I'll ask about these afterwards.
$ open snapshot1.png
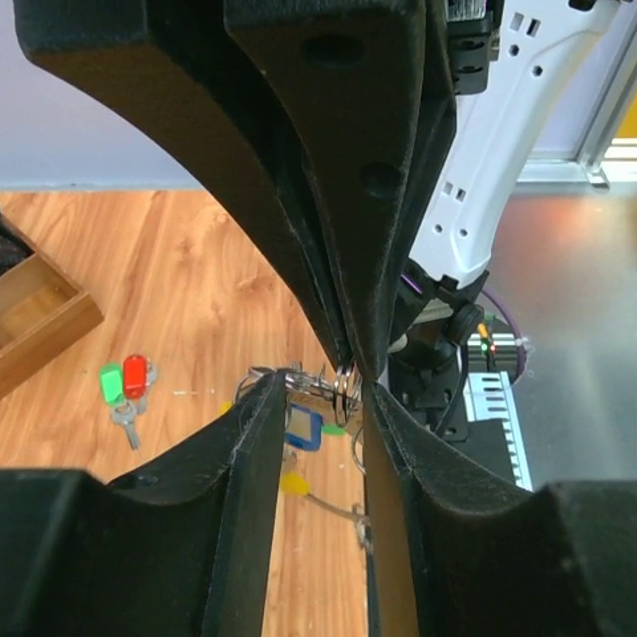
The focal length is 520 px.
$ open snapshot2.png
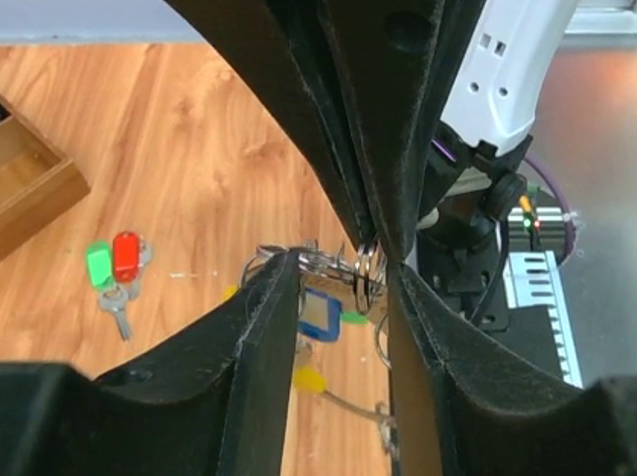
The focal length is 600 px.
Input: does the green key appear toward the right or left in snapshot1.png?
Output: left
